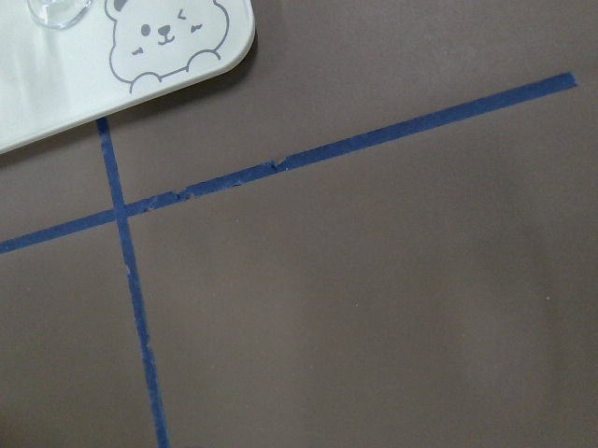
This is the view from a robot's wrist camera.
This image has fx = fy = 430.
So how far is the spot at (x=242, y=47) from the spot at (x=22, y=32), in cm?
Around 20.6 centimetres.
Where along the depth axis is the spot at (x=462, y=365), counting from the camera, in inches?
That's 10.7 inches.
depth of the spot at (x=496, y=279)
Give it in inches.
The depth is 10.6 inches.
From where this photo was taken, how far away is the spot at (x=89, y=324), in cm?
Around 34.0 centimetres.
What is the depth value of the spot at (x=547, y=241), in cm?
26.2 centimetres or so.
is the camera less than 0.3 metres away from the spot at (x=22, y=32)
No
